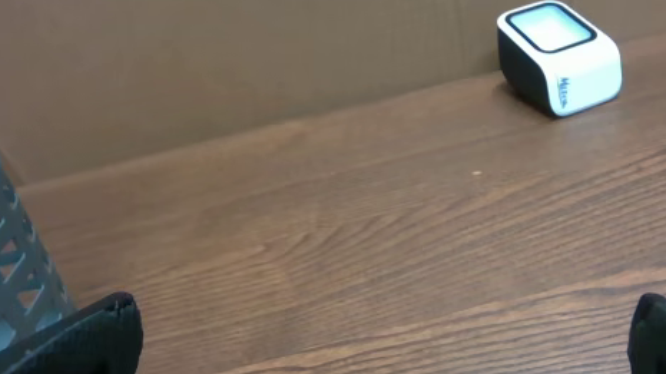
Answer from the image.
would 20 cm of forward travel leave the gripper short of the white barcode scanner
Yep

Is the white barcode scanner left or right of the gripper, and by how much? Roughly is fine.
18 cm to the right

